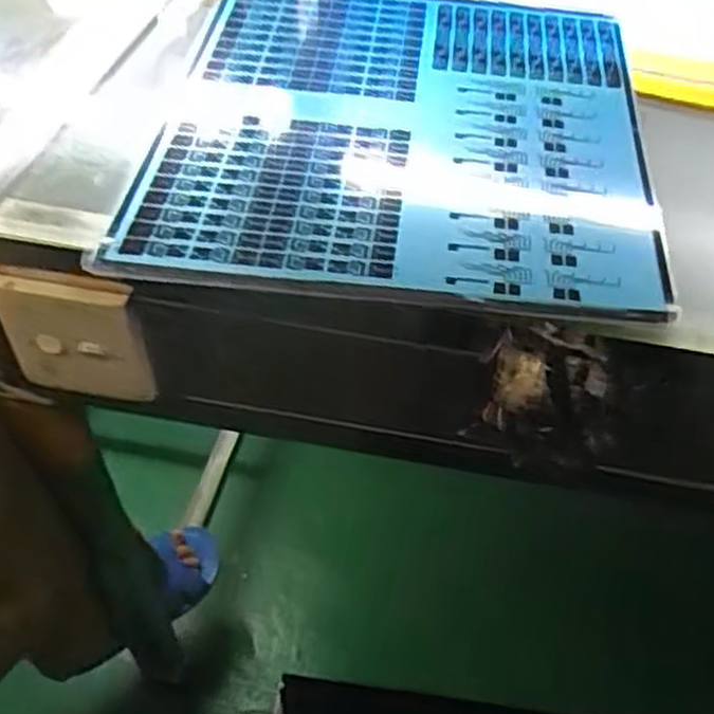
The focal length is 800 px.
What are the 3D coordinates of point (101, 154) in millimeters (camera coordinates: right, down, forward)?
(-295, -230, 1025)

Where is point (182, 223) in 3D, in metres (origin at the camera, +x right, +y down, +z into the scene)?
(-0.097, -0.073, 0.489)

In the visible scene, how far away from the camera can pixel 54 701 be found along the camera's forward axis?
1038mm

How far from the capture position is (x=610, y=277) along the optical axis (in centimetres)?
45.7

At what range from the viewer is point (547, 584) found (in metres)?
0.962

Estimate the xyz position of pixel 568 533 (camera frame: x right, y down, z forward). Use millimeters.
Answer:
(262, 220, 949)

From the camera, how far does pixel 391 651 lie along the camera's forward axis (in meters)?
1.023

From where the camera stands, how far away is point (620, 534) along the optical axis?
0.915 m

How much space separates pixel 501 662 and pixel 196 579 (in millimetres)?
399

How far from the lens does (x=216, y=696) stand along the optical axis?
1041 mm

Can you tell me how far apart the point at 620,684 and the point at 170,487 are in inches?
29.00

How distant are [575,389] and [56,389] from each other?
1.134ft

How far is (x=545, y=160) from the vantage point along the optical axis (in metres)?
0.545

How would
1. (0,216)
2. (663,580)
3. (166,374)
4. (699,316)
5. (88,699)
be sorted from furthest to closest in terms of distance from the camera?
(88,699)
(663,580)
(166,374)
(0,216)
(699,316)

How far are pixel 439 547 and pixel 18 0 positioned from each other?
779mm

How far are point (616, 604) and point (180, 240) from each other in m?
0.702

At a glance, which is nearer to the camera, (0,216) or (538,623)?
(0,216)

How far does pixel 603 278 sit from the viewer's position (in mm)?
458

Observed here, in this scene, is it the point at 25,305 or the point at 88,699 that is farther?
the point at 88,699

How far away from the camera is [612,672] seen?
90.6 centimetres

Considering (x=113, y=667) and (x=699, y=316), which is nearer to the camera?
(x=699, y=316)

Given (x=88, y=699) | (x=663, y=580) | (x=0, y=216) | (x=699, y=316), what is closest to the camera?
(x=699, y=316)

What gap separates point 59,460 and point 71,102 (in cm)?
51.6
